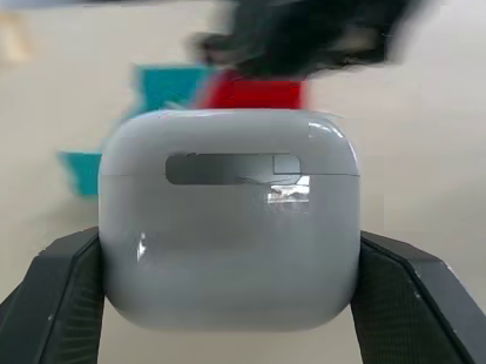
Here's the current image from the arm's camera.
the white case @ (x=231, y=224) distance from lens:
9 cm
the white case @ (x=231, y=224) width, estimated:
5 cm
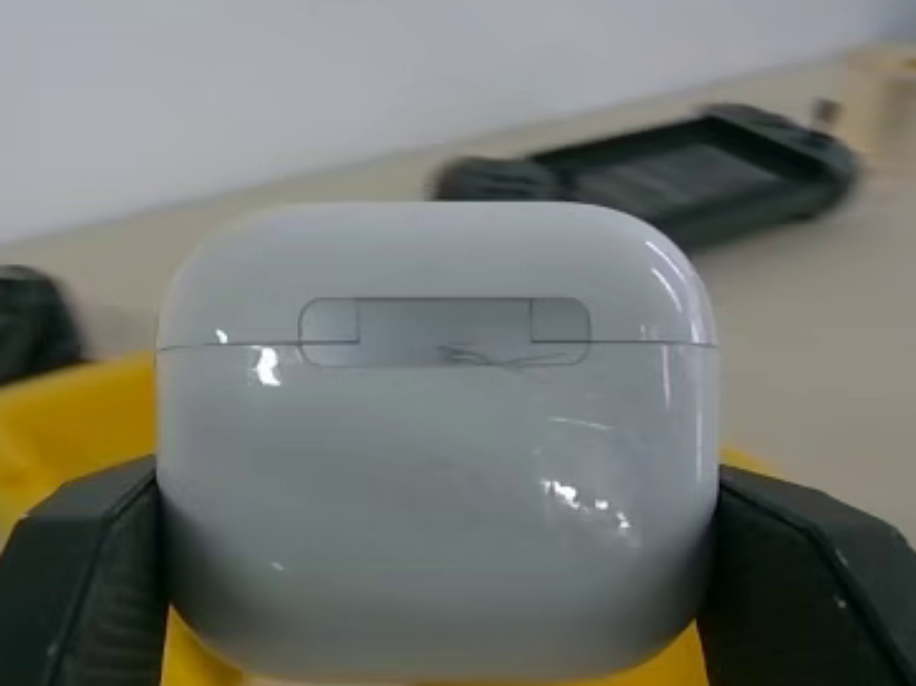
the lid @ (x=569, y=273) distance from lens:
9 cm
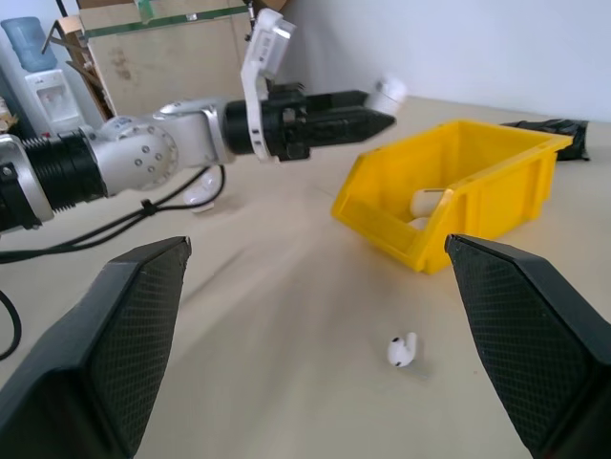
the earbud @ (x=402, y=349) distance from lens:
24 cm
